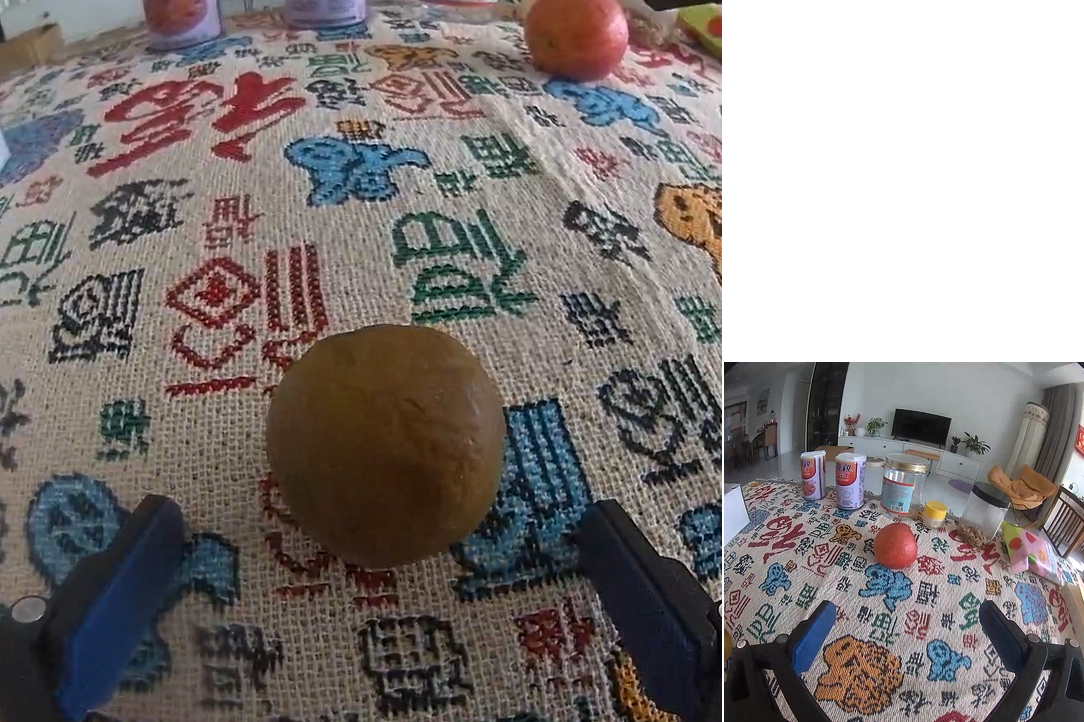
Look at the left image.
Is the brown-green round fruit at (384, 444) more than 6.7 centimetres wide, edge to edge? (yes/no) No
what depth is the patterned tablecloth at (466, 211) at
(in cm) It's 18.5 centimetres away.
